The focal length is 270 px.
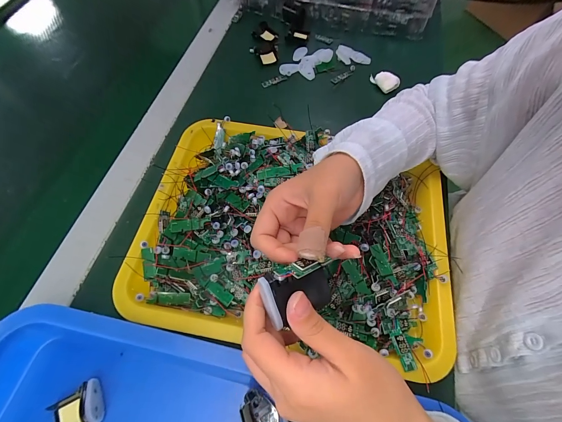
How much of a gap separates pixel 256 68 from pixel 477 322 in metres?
0.469

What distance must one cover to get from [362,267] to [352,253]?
89 millimetres

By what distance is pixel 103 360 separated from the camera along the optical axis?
10.43 inches

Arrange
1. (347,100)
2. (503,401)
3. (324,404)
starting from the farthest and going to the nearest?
1. (347,100)
2. (503,401)
3. (324,404)

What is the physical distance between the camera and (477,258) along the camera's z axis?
0.242m

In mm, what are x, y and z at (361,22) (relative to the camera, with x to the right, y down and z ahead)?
(155, -364, 525)

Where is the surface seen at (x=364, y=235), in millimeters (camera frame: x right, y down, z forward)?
(86, 25, 281)

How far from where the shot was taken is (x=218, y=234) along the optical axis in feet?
0.955

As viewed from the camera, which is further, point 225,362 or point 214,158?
point 214,158

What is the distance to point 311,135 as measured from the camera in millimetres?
335

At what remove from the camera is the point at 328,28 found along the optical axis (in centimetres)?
52.7

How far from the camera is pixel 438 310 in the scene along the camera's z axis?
26.4cm

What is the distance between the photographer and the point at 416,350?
25.4cm

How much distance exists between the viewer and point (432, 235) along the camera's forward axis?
12.10 inches

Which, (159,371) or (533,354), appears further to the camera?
(159,371)

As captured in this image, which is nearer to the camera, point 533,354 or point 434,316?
point 533,354

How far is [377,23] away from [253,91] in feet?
0.948

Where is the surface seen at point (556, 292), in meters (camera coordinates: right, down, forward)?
(0.187, 0.055, 0.184)

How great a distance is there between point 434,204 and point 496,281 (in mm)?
114

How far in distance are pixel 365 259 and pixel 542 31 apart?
0.224 meters

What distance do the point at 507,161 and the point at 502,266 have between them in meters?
0.089

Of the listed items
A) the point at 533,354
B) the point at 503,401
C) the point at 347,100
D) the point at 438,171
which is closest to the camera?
the point at 533,354

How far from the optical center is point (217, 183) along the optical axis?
0.317 meters
